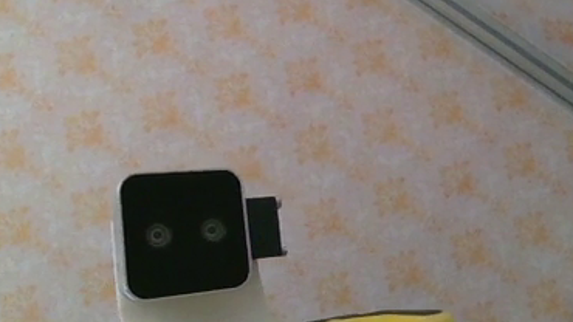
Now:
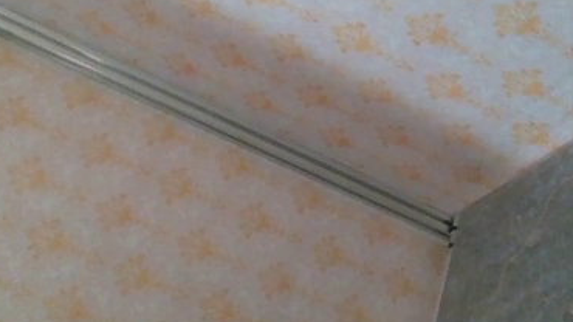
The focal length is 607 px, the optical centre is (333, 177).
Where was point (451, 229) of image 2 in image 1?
out of view
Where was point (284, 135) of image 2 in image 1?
[497, 19]
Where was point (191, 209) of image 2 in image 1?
[381, 86]
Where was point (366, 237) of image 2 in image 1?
[566, 151]
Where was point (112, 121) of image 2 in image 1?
out of view
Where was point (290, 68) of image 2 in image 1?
out of view
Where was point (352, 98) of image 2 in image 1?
out of view
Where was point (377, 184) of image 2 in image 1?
out of view
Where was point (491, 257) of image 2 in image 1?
out of view
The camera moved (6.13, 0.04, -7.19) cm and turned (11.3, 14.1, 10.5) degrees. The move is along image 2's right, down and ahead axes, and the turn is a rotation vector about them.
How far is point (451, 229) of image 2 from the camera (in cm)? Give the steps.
In image 1: out of view, so can't triangulate
Estimated depth ≈ 97.6 cm
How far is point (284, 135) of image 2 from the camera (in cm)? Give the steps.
In image 1: (497, 19)
Lens distortion: small
Without the rotation = (497, 19) rotated by (-11.3, -14.1, -10.5) degrees = (323, 133)
Parallax in x = 323 - 284 = 39 px
Pixels from centre = 323 - 333 = -10 px
Depth = (focal length × move right - pixels from centre × move ahead) / parallax = (607 × 6.13 - (-10) × (-7.19)) / 39 = (3720.91 - 71.9) / 39 = 3649.01 / 39 = 93.6 cm
